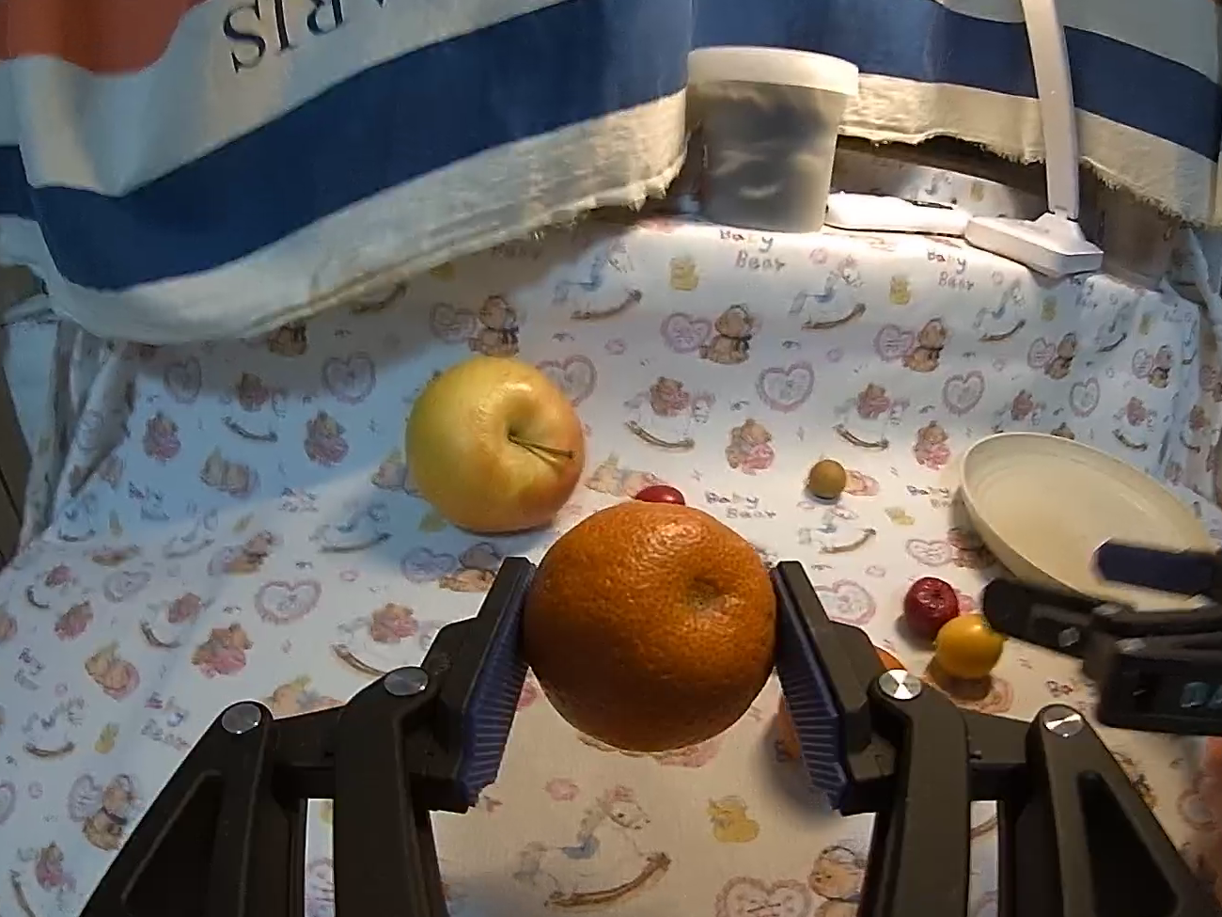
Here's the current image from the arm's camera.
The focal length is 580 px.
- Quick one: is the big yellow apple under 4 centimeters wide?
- no
